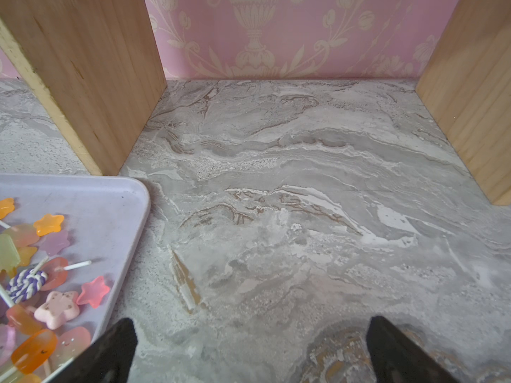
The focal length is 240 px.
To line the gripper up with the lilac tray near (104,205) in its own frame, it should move 139 mm to the left and 22 mm down.
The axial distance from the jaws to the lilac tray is 136 mm.
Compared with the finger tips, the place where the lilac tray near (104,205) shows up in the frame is higher.
